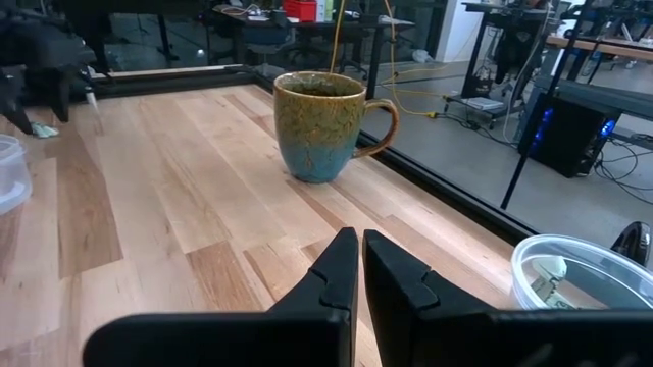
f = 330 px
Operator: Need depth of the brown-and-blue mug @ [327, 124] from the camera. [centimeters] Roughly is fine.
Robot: 35 centimeters
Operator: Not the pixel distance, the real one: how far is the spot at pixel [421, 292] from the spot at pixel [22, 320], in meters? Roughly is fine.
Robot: 0.29 meters
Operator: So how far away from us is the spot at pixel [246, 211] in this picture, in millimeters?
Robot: 346 millimeters
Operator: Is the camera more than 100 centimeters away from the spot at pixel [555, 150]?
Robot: yes
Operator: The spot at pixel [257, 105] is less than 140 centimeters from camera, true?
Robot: yes
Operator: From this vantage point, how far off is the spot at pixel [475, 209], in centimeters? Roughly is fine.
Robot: 37 centimeters
